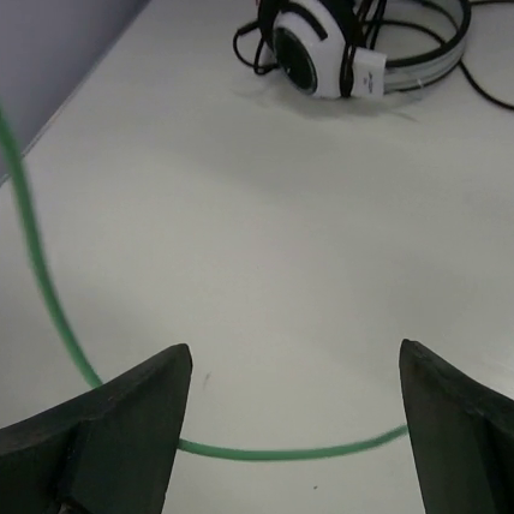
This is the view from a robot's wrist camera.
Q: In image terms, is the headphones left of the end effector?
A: No
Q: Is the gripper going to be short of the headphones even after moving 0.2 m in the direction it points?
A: Yes
